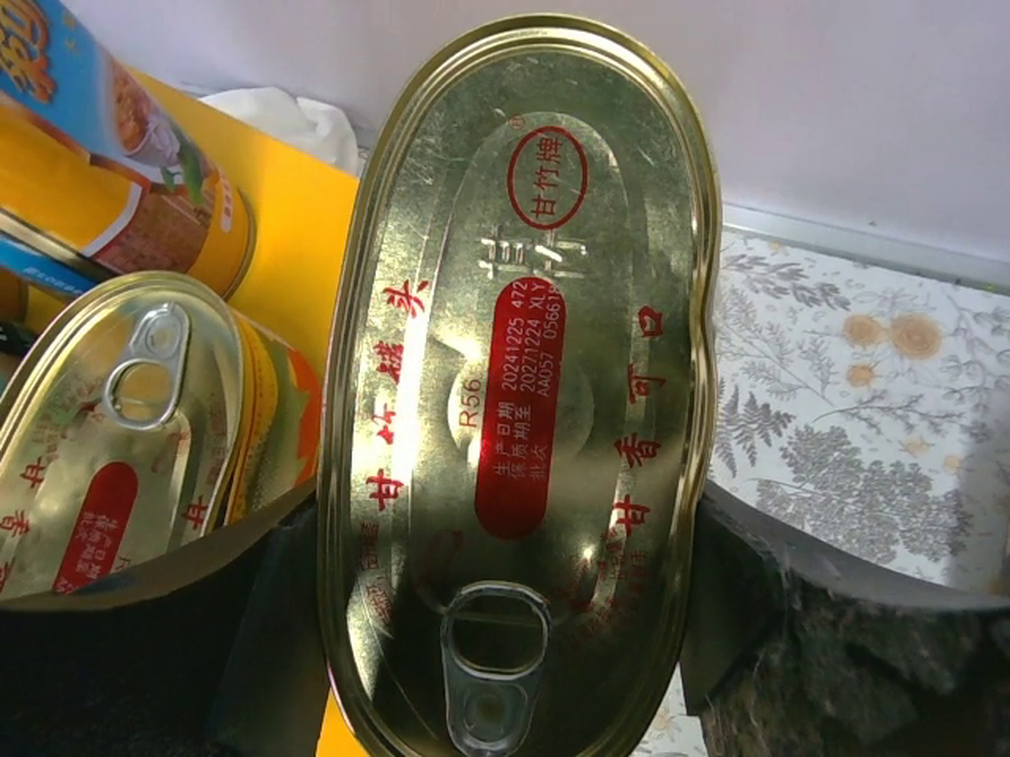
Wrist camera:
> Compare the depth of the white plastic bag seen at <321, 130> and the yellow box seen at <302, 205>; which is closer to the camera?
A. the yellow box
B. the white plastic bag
A. the yellow box
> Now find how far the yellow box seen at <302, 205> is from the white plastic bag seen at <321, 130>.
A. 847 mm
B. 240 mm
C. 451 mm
C. 451 mm
